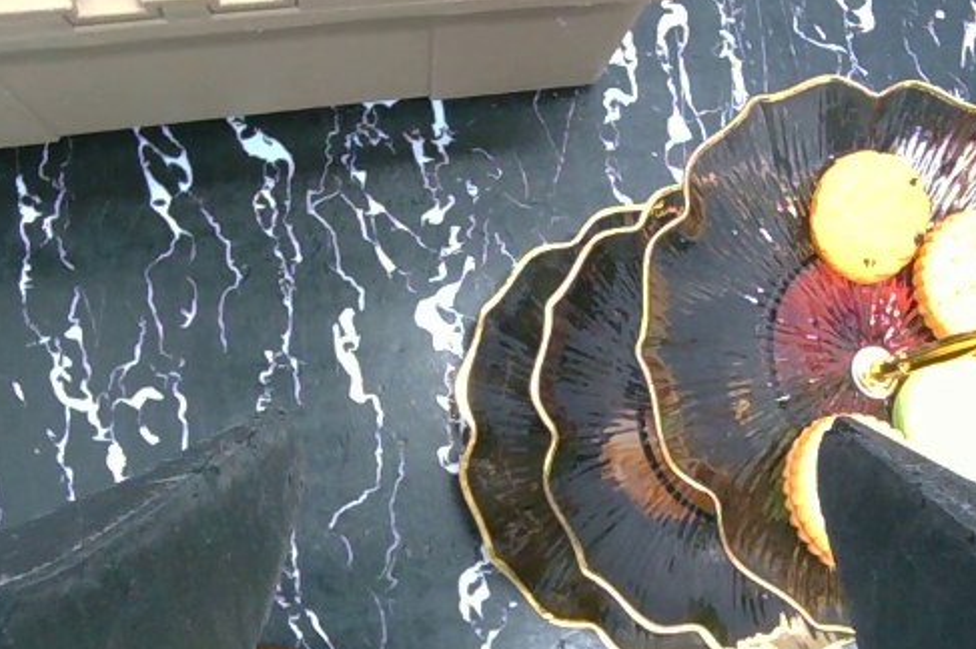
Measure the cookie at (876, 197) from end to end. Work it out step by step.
Real span ≈ 4.2 cm
Edges: (840, 270), (896, 157)
Span in the image = sqrt((896 - 840)^2 + (270 - 157)^2) = 126 px
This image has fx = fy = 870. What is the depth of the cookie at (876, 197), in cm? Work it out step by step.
Depth = focal length * real span / span in the image = 870 * 4.2 / 126 = 29.0 cm
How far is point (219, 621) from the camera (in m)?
0.115
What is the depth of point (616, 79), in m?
0.537
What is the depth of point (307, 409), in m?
0.471
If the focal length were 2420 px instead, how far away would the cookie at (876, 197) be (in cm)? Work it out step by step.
Depth = focal length * real span / span in the image = 2420 * 4.2 / 126 = 80.7 cm
